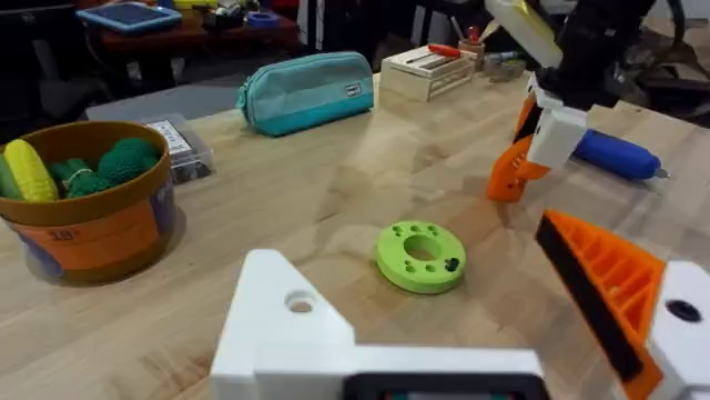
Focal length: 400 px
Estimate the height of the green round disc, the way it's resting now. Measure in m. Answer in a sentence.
It's 0.022 metres tall.
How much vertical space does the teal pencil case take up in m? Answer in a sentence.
I'd say 0.094 metres.
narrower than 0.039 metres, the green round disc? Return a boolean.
False
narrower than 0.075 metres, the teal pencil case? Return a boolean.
False
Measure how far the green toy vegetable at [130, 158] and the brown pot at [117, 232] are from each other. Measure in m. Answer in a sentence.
My estimate is 0.078 metres.
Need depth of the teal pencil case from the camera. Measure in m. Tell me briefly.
Looks like 0.579 metres.
